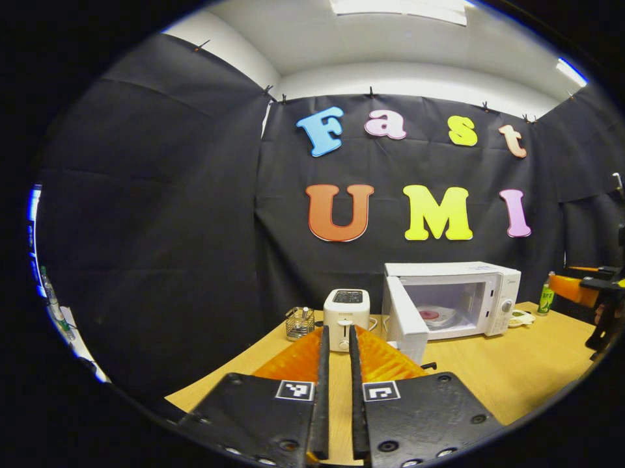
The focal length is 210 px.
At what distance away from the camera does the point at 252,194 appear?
929 mm

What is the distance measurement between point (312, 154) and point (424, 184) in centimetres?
58.2

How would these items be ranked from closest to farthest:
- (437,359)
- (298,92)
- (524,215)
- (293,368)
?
1. (293,368)
2. (437,359)
3. (524,215)
4. (298,92)

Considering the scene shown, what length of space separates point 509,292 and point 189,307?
1.05m

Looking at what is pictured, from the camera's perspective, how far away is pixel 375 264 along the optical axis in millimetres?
860

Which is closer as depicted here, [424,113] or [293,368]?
[293,368]

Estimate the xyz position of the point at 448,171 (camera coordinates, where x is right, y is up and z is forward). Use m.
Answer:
(0.657, 0.360, 0.827)

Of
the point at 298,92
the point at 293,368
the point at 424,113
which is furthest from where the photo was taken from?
the point at 298,92

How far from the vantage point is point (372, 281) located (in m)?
0.85

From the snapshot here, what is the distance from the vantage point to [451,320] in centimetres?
48.1

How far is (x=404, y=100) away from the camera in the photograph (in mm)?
904

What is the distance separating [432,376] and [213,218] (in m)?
0.85

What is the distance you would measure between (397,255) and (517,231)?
0.68m

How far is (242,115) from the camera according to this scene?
2.770 feet

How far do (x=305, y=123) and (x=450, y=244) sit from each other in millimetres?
1035

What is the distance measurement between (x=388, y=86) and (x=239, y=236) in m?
1.37

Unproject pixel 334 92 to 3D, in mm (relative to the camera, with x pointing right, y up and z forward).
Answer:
(96, 1032, 1040)

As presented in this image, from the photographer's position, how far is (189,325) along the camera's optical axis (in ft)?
2.08

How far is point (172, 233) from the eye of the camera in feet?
2.06

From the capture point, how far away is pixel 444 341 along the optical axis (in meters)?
0.43

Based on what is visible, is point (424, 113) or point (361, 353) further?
point (424, 113)

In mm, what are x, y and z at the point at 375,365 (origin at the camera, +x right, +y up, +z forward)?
(29, -76, 82)

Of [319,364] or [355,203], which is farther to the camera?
[355,203]
